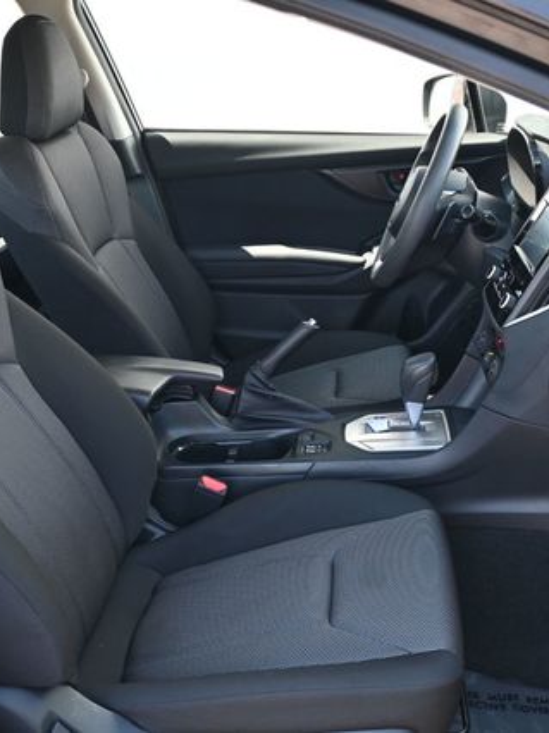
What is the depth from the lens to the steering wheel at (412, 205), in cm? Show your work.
Edges: (465, 105), (381, 287)
Actual span across the line of sight ≈ 37.6 cm
Span in pixels = √((465 − 381)² + (287 − 105)²) = 200 px
Focal length ≈ 920 px
Depth = focal length × actual span / span in pixels = 920 × 37.6 / 200 = 173.0 cm
